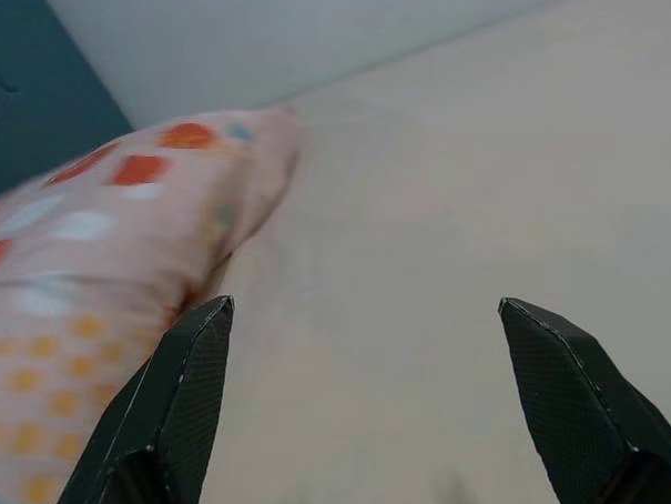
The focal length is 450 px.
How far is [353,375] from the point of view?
0.294 meters

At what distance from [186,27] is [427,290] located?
2.582 feet

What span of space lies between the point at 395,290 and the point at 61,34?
0.870 m

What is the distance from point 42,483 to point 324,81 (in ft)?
2.642

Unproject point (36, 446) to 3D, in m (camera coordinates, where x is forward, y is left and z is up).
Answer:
(0.264, 0.177, -0.115)

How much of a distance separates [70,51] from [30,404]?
0.815 m

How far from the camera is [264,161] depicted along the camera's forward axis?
1.840 ft

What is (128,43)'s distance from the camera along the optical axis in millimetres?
894

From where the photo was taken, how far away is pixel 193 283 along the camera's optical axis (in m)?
0.422

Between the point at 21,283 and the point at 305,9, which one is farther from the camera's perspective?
the point at 305,9

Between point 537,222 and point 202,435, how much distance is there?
0.316m

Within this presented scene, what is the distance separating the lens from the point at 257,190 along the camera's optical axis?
539 millimetres

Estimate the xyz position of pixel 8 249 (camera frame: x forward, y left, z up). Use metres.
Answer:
(0.353, 0.259, 0.002)

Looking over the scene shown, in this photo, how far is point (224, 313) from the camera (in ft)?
0.347

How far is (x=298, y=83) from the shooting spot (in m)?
0.899

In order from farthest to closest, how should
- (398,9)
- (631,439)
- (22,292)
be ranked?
1. (398,9)
2. (22,292)
3. (631,439)

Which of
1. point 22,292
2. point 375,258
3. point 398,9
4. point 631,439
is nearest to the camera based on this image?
point 631,439

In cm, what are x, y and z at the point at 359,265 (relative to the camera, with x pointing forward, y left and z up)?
(39.2, -2.1, -1.2)

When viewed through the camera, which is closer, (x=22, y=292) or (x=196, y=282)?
(x=22, y=292)

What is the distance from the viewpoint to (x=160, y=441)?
67mm

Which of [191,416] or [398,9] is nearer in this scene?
[191,416]

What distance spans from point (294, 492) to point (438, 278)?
0.573ft

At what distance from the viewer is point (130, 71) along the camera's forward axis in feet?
3.035
